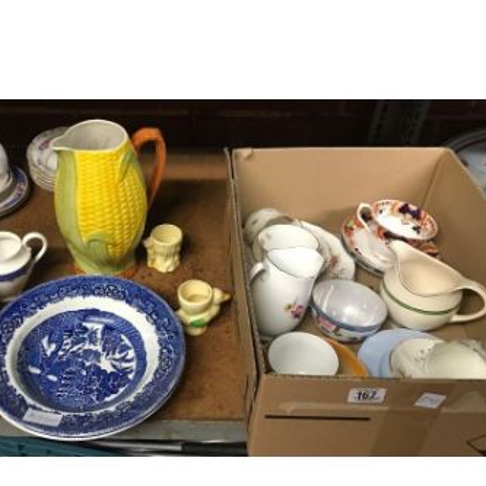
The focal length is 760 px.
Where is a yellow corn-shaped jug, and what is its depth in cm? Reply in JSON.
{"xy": [104, 193], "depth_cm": 96.7}
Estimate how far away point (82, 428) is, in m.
0.865
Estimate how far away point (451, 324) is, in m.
1.053
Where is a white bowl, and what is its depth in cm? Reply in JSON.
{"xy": [302, 355], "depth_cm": 99.7}
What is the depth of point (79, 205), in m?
0.976
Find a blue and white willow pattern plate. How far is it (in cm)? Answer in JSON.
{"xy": [82, 358], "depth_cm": 97.7}
